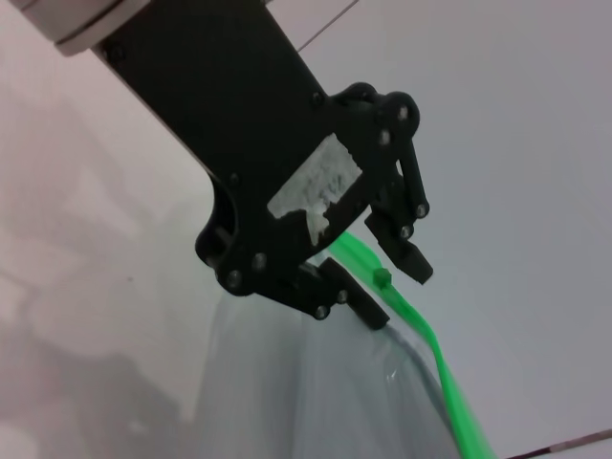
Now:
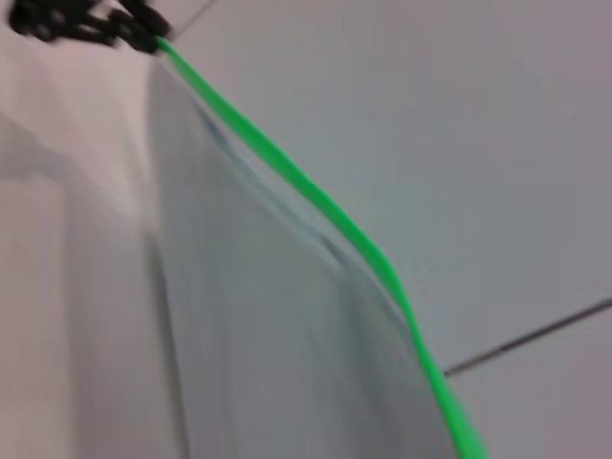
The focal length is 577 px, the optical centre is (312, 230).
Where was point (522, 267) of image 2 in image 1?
out of view
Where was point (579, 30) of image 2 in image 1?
out of view
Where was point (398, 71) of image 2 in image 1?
[515, 120]
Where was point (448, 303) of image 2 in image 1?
[559, 373]
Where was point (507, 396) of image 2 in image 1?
out of view
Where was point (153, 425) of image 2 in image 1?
out of view
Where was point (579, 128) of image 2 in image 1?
out of view
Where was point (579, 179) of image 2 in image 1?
out of view
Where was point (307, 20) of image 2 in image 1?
[418, 62]
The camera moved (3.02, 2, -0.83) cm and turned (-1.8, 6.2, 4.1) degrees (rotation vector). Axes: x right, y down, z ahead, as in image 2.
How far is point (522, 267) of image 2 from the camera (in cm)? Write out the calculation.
In image 1: out of view, so can't triangulate
Depth by eye ≈ 39.2 cm
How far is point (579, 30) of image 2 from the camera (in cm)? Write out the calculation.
In image 1: out of view, so can't triangulate
Depth by eye ≈ 38.4 cm
